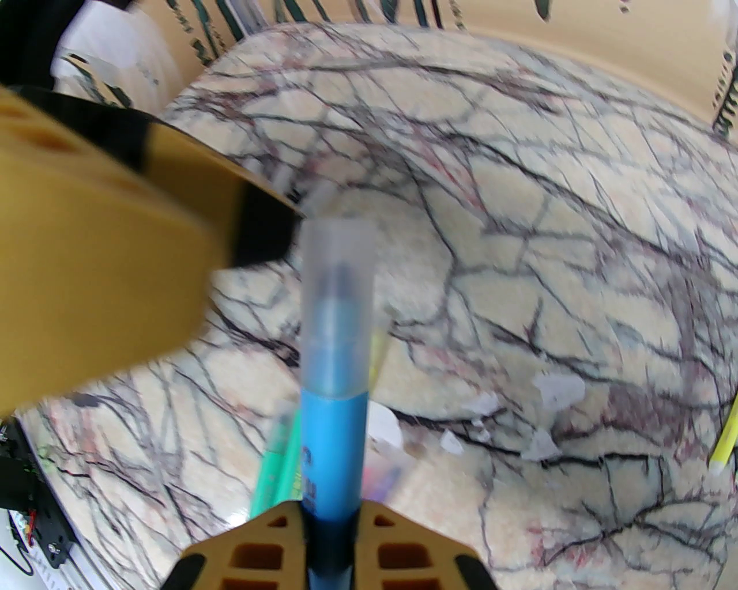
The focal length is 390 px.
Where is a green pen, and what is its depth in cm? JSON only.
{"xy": [273, 461], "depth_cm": 22.2}
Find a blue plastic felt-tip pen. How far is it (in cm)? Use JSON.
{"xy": [337, 246], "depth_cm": 7.1}
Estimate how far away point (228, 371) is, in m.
0.274
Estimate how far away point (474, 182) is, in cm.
27.8
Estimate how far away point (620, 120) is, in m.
0.260
